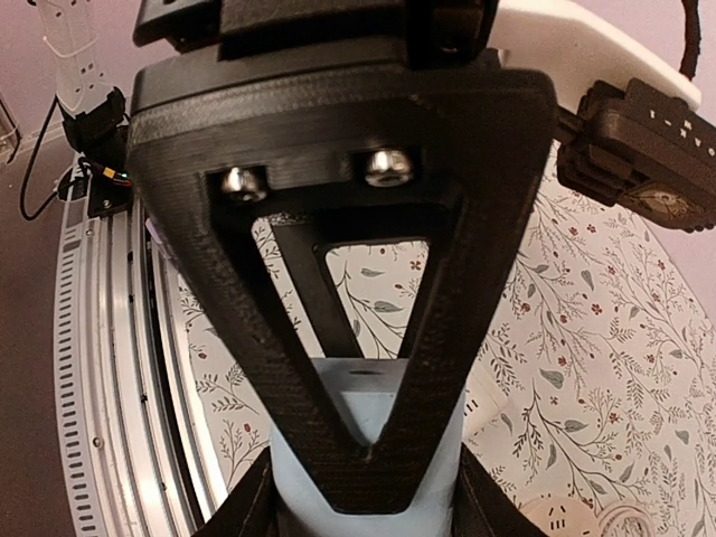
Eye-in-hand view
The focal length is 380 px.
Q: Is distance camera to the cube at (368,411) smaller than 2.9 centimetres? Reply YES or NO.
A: NO
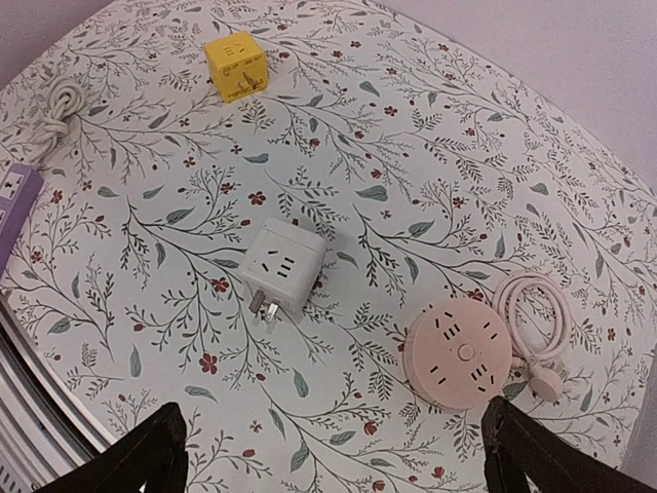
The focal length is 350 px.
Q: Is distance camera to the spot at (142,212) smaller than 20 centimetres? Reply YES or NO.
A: NO
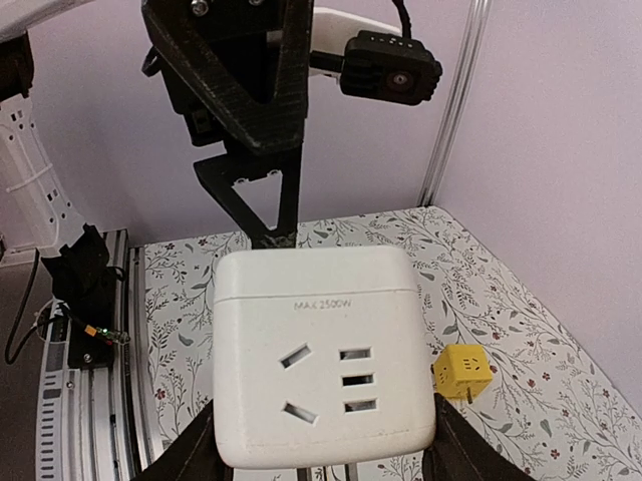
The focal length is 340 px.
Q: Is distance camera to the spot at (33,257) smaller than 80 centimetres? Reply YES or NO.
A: YES
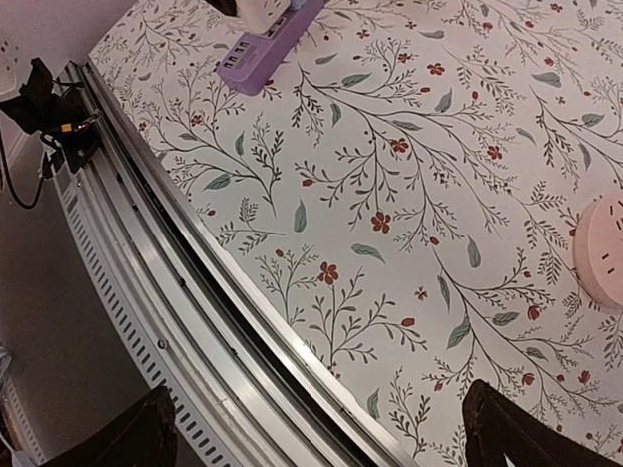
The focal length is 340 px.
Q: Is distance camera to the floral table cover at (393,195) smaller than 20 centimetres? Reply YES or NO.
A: NO
